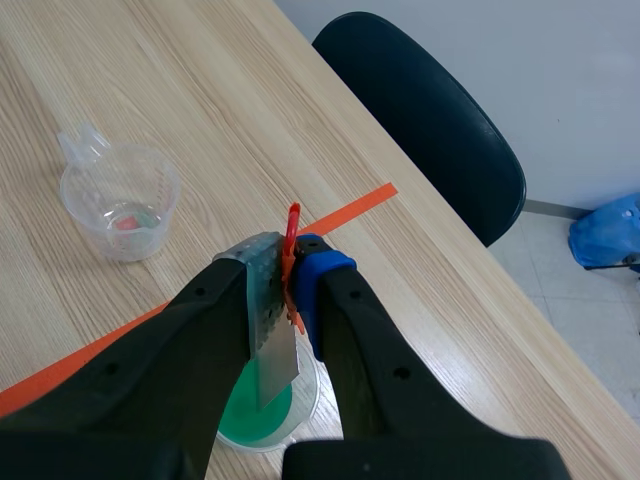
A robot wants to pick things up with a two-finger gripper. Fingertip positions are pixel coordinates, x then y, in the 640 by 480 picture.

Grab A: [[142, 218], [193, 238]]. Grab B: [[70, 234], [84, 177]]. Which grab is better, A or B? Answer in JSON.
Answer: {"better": "A", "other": "finger_hits_object"}

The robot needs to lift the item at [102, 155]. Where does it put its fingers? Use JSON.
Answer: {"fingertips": [[39, 199], [114, 209]]}

